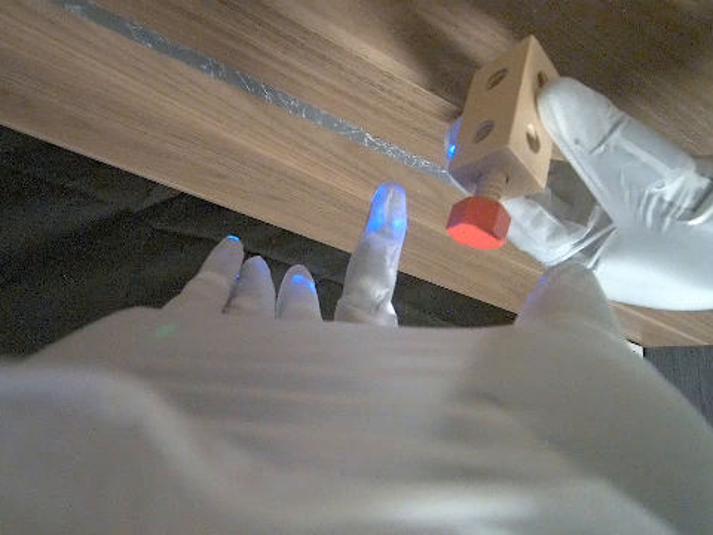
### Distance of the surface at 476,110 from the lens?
16.1 cm

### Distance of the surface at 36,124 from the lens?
38.1 cm

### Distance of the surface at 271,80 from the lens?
28.4 cm

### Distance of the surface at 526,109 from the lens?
15.5 cm

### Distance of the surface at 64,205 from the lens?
41.5 cm

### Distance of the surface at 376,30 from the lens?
23.7 cm

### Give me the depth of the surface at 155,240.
46.0 cm

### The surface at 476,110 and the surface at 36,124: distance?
51.1 cm

